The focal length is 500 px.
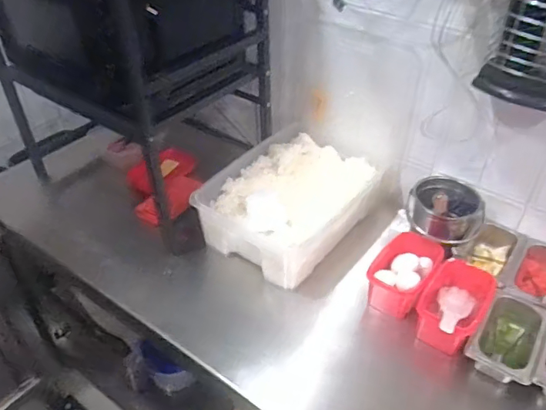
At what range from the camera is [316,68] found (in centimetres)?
114.6

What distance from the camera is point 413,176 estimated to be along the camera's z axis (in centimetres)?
113.4

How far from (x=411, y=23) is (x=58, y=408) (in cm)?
154.6

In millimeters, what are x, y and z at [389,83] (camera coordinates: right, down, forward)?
(248, -259, 1053)

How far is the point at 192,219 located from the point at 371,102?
18.81 inches

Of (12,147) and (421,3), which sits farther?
(12,147)

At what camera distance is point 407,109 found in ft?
3.457

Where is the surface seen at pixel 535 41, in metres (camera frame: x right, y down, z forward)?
(0.431, -0.269, 0.802)

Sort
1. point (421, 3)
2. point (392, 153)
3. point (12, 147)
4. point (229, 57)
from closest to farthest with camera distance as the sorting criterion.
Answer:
point (421, 3) → point (229, 57) → point (392, 153) → point (12, 147)

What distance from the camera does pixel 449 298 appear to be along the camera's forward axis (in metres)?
0.949

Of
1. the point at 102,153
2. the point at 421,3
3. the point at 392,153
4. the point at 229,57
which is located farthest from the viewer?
the point at 102,153

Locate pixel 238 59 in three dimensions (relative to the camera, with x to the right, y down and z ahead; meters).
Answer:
(-0.072, -0.302, 1.033)

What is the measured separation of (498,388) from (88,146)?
44.28 inches

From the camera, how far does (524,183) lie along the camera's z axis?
98.1 centimetres

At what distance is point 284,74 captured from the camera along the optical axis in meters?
1.197

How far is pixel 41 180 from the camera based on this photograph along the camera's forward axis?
130.9 centimetres

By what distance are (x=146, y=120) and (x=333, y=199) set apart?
0.439m

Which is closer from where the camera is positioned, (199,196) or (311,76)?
(199,196)

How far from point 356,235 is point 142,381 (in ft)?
2.517

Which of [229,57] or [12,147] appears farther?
[12,147]

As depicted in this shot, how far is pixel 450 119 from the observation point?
0.982m

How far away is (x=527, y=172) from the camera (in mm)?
963

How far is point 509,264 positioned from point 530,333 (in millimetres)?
149
